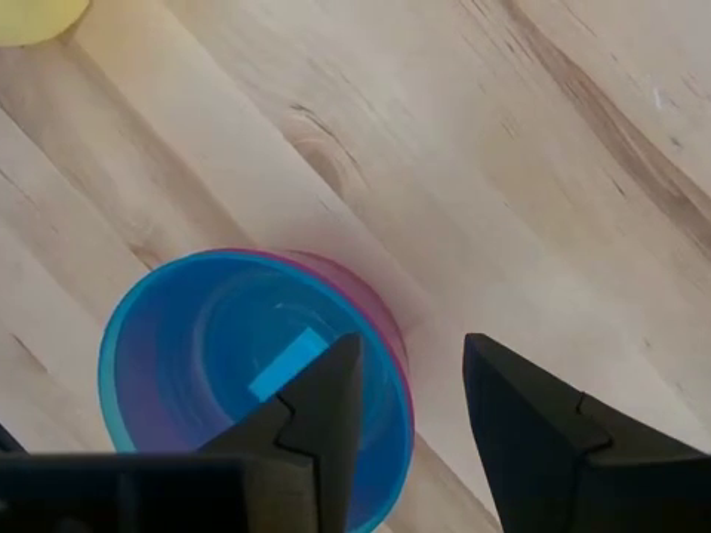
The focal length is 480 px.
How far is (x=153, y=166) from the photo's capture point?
0.695 ft

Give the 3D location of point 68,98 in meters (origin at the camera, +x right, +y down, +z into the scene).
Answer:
(-0.126, -0.074, 0.216)

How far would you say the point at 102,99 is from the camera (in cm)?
21.1

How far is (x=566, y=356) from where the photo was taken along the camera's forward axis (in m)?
0.182

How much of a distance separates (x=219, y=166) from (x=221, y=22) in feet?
0.182

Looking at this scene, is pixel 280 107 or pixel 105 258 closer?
pixel 280 107

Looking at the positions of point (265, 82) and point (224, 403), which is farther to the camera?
point (224, 403)

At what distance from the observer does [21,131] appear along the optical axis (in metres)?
0.226

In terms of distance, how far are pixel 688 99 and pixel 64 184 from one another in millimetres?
255

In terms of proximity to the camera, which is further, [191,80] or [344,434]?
[191,80]

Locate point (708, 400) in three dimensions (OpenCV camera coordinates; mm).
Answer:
(131, 50, 171)

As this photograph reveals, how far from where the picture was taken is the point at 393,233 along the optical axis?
0.189 m

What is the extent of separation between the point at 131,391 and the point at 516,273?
156mm

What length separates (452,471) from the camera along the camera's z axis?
205 millimetres

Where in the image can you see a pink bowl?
[385, 333]

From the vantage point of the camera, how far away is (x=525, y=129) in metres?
0.168

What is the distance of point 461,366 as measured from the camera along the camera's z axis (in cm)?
19.4

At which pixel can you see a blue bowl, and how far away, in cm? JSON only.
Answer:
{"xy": [224, 369], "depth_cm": 21.7}

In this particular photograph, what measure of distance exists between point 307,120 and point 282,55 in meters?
0.026
